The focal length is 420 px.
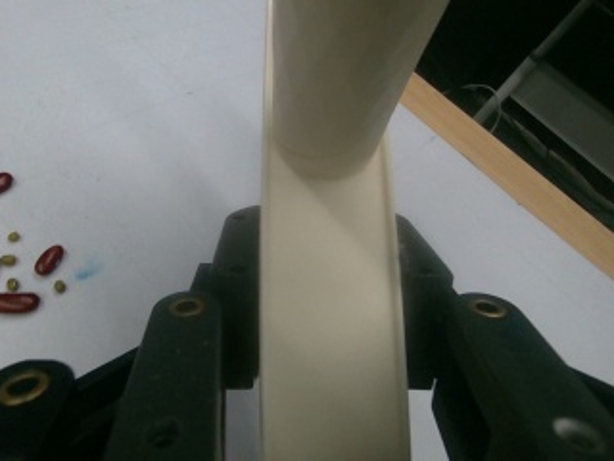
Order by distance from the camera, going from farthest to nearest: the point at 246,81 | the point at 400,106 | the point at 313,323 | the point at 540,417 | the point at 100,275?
the point at 400,106 → the point at 246,81 → the point at 100,275 → the point at 313,323 → the point at 540,417

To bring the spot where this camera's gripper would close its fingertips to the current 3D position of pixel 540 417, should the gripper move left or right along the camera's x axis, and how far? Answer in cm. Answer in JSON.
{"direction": "right", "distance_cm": 2.6}

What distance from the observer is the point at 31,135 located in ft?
0.666

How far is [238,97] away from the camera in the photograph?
0.278 m

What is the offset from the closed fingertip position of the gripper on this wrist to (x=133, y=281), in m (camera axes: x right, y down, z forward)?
(-0.078, 0.016, 0.068)

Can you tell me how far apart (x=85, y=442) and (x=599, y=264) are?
378 millimetres

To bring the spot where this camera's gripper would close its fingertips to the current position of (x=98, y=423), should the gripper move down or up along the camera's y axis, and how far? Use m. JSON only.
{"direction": "down", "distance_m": 0.023}

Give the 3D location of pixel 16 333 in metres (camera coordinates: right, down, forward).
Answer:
(-0.111, 0.039, 0.152)

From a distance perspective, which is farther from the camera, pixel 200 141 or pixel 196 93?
pixel 196 93

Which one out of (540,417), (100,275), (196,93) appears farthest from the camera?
(196,93)

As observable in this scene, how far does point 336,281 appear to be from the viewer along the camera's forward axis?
0.080 meters

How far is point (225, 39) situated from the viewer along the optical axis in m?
0.310

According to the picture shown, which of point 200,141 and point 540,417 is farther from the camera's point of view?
point 200,141

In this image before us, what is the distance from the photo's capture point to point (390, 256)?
83mm

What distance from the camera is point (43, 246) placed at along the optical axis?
0.570 ft

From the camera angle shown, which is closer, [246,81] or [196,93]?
[196,93]

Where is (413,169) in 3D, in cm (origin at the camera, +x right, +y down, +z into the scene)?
(7.5, -4.3, 30.1)

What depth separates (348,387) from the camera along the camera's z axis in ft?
0.238

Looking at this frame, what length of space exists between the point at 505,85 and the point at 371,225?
158.7 cm

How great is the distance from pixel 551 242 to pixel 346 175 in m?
0.278

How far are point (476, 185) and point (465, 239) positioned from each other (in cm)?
6.0

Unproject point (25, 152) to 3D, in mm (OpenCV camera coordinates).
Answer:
(-139, -38, 196)

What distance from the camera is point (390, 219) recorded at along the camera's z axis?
87 mm

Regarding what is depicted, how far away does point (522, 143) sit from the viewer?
157.9cm

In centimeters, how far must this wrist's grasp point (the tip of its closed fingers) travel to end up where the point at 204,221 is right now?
11.4

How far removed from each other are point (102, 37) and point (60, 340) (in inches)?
8.03

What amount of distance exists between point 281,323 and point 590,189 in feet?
5.685
